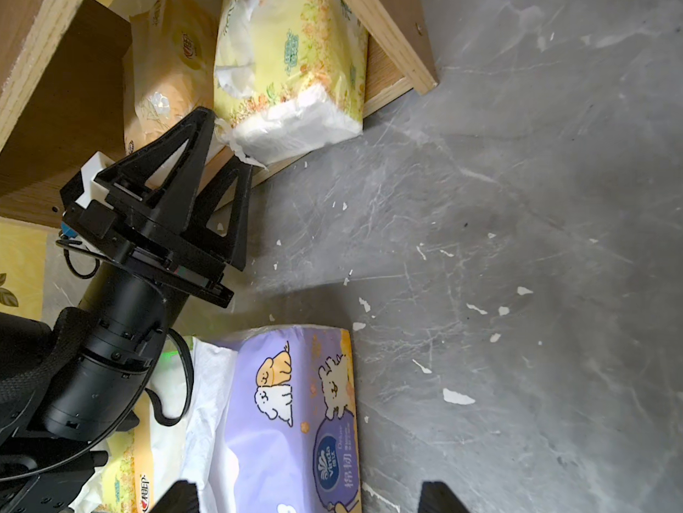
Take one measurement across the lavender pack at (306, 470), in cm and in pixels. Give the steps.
Actual span: about 7.1 cm
Opposite edges: (237, 475), (358, 468)
Apparent span = sqrt((358 - 237)^2 + (475 - 468)^2) = 121 px
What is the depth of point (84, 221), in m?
0.207
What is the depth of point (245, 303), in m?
0.307
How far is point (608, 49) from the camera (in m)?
0.171
